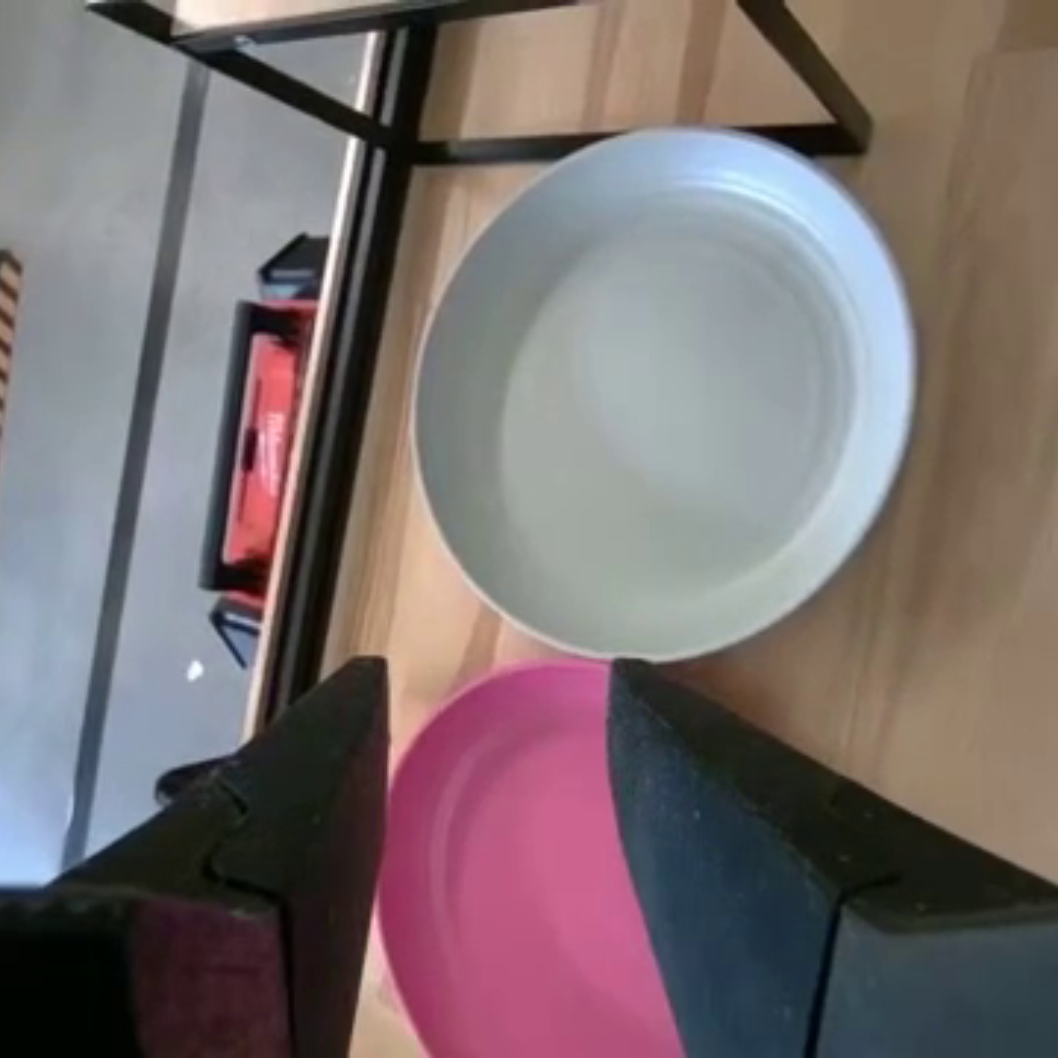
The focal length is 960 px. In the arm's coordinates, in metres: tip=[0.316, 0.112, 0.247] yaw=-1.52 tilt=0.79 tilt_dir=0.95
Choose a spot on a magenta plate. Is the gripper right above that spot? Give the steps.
Magenta plate: at (524, 971)
Going straight down, the gripper lands at: (945, 662)
Error right in the picture ≈ -0.162 m
Error up in the picture ≈ -0.128 m
Picture right, in the arm's axes = (cos(yaw), sin(yaw)) = (cos(-1.52), sin(-1.52)) = (0.051, -0.999)
Picture up, in the arm's axes = (-sin(yaw), cos(yaw)) = (0.999, 0.051)
Move = error right × picture right + error up × picture up = -0.162 × (0.051, -0.999) + (-0.128) × (0.999, 0.051) = (-0.136, 0.155) m
New position = tip + move = (0.316, 0.112) + (-0.136, 0.155) = (0.180, 0.267) m
Length of the move = √((-0.136)² + 0.155²) = 0.206 m
Lined up (within 0.02 m)? 0.206 ≥ 0.02, so no
